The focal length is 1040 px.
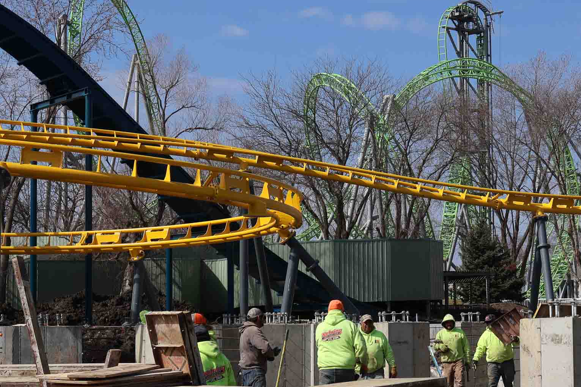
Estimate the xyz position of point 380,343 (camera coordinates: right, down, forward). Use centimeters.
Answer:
(102, 169, 1168)

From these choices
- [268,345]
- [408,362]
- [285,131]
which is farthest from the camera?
[285,131]

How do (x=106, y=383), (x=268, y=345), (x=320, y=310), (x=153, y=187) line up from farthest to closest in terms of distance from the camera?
(x=320, y=310)
(x=153, y=187)
(x=268, y=345)
(x=106, y=383)

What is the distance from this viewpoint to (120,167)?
144ft

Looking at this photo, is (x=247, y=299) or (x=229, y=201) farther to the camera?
(x=247, y=299)

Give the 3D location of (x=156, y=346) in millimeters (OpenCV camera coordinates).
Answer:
(-1246, 1427, 9778)

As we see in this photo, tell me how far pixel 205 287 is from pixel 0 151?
9.18 metres

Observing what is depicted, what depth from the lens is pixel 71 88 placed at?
29.1 m

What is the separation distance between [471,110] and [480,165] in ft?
8.01

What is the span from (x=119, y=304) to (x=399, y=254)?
9789 millimetres

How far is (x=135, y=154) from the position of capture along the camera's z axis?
65.5 ft

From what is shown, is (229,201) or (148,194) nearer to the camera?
(229,201)

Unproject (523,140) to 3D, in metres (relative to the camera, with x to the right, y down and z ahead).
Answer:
(9.92, -2.25, 43.70)

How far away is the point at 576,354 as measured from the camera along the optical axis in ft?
43.6

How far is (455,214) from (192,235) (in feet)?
63.7

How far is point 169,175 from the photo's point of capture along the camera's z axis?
2031 centimetres

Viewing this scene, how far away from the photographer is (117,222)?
45994 mm

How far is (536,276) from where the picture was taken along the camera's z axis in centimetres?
2838

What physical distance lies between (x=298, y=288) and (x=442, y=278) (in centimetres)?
638

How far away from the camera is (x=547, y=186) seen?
4372 cm

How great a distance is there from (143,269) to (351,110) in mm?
16505

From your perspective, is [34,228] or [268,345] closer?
[268,345]

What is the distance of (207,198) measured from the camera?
824 inches
